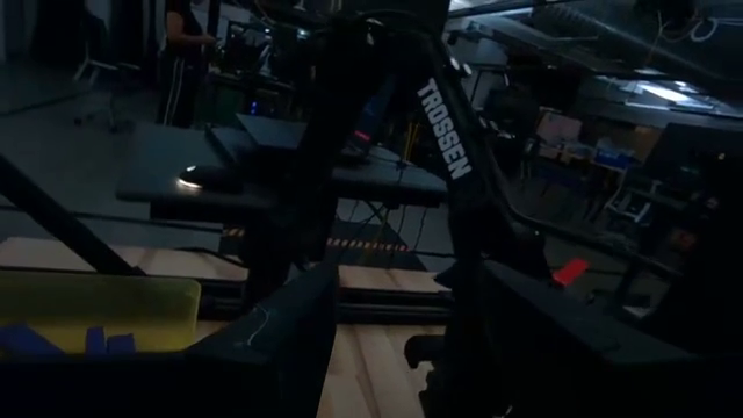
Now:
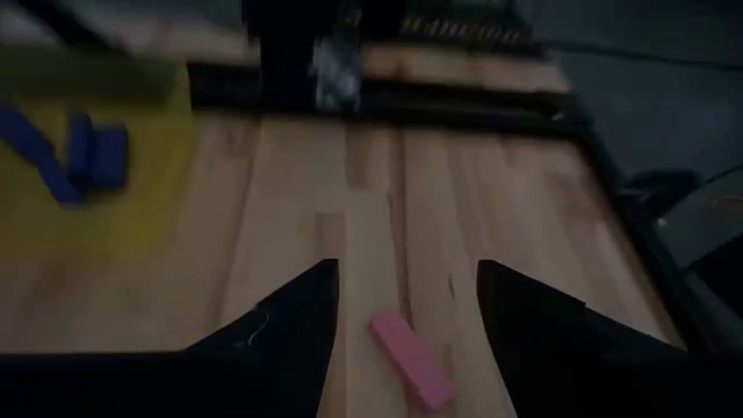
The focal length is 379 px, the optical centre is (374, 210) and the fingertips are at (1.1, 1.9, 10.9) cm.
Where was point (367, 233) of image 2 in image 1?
[349, 409]
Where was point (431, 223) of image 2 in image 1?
[394, 397]
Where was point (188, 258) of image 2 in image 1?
out of view
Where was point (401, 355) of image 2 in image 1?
out of view
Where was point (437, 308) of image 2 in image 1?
out of view
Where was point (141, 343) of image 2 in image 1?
out of view
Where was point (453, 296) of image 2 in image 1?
out of view
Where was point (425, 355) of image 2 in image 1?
out of view
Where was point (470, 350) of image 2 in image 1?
out of view
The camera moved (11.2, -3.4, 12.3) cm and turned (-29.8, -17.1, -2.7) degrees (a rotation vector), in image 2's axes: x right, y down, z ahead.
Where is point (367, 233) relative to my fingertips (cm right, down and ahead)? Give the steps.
Same point in image 1: (349, 409)
Lens distortion: small
Without the rotation = (349, 409) rotated by (29.8, 17.1, 2.7) degrees = (458, 198)
Shift in x = 458 - 367 = 91 px
Pixels from centre = 458 - 374 = 84 px
Depth = (focal length * move right - pixels from centre * move ahead) / shift = (379 * 11.2 - 84 * 12.3) / 91 = (4244.8 - 1033.2) / 91 = 3211.6 / 91 = 35.3 cm
Right of the camera = (x - centre x) * depth / focal length = (367 - 374) * 35.3 / 379 = -0.7 cm
Down from the camera = (y - centre y) * depth / focal length = (233 - 210) * 35.3 / 379 = 2.1 cm
Offset = (right, down, depth) - fingertips = (-0.7, 2.1, 35.3) - (1.1, 1.9, 10.9) = (-1.8, 0.2, 24.4) cm
Would closing now pinch that exact spot? no
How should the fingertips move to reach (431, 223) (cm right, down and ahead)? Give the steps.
Same point in image 1: (394, 397)
Lens distortion: small
Without the rotation = (394, 397) rotated by (29.8, 17.1, 2.7) degrees = (503, 193)
Shift in x = 503 - 431 = 72 px
Pixels from centre = 503 - 374 = 129 px
Depth = (focal length * move right - pixels from centre * move ahead) / shift = (379 * 11.2 - 129 * 12.3) / 72 = (4244.8 - 1586.7) / 72 = 2658.1 / 72 = 36.9 cm
Right of the camera = (x - centre x) * depth / focal length = (431 - 374) * 36.9 / 379 = 5.5 cm
Down from the camera = (y - centre y) * depth / focal length = (223 - 210) * 36.9 / 379 = 1.3 cm
Offset = (right, down, depth) - fingertips = (5.5, 1.3, 36.9) - (1.1, 1.9, 10.9) = (4.4, -0.6, 26.0) cm
Would closing now pinch that exact spot? no
